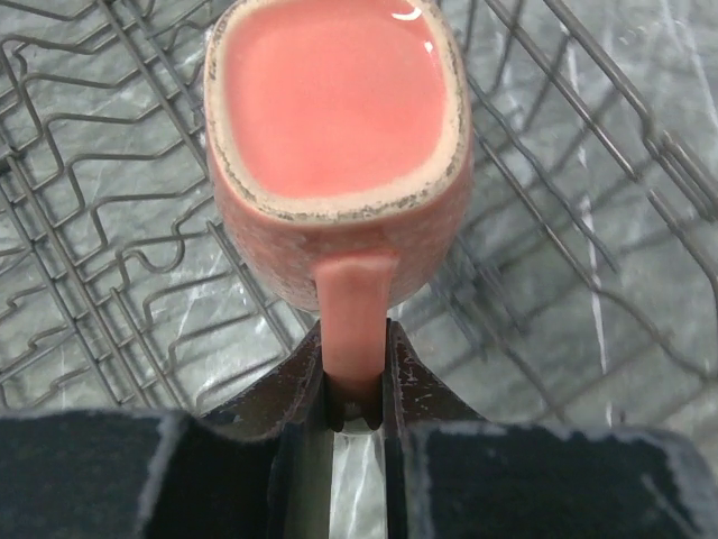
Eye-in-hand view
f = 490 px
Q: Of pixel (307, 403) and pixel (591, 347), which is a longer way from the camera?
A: pixel (591, 347)
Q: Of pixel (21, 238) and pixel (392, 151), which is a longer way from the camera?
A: pixel (21, 238)
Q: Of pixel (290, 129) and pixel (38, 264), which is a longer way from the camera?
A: pixel (38, 264)
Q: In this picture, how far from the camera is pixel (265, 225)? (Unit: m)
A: 0.081 m
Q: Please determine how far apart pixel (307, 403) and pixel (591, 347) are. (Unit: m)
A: 0.221 m
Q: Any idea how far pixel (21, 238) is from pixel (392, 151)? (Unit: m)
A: 0.311 m
